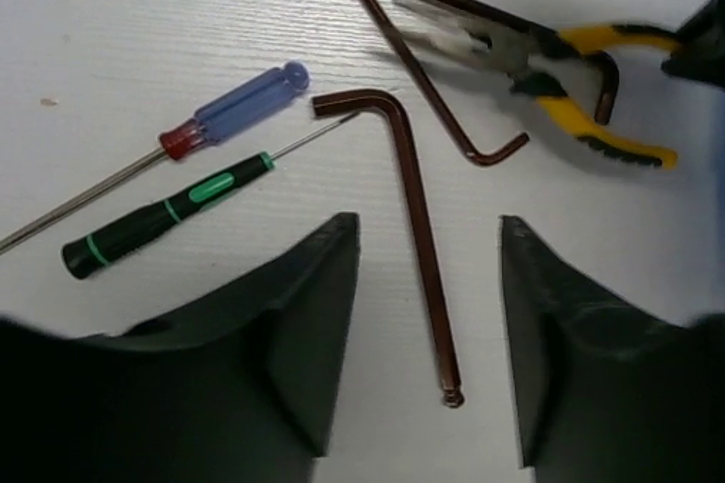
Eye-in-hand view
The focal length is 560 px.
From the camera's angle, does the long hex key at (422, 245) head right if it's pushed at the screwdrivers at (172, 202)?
No
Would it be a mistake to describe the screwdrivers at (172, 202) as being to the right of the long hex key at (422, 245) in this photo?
Yes
